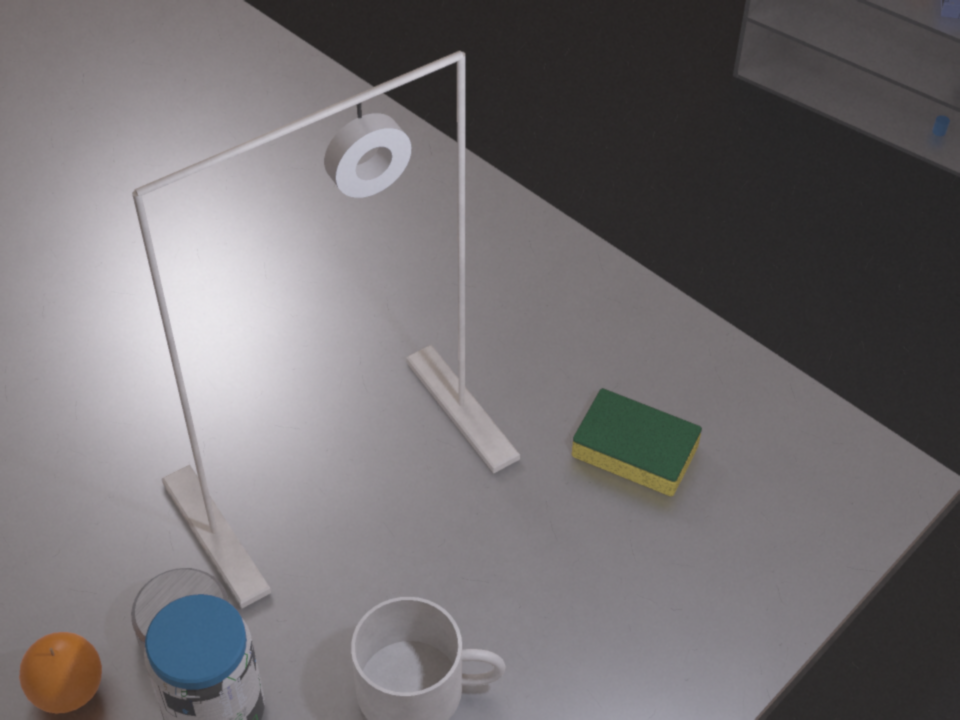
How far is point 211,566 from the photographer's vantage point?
57.54 inches

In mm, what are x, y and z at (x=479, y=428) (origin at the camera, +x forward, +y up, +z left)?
(1545, -66, 0)

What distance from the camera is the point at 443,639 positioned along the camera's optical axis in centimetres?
138.5

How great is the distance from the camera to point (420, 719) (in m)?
1.337

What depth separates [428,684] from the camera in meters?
1.386

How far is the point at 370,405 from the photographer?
1576 millimetres

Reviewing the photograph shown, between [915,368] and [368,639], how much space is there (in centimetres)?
137.5

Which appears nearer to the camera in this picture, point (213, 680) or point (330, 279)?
point (213, 680)

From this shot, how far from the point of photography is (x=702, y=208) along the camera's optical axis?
2.695 meters

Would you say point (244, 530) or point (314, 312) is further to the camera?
point (314, 312)

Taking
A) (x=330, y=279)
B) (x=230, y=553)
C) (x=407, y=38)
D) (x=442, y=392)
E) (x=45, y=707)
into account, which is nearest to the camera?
(x=45, y=707)

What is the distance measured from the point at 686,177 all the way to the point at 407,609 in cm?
152.7

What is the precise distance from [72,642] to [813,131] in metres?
1.849

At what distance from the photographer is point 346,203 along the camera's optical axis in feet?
5.724

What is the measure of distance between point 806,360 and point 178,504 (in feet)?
4.218

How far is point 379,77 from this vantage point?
2.889 meters

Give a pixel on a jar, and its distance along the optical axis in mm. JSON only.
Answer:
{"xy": [203, 661], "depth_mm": 1258}

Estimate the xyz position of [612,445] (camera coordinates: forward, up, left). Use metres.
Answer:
(1.511, -0.081, -0.125)
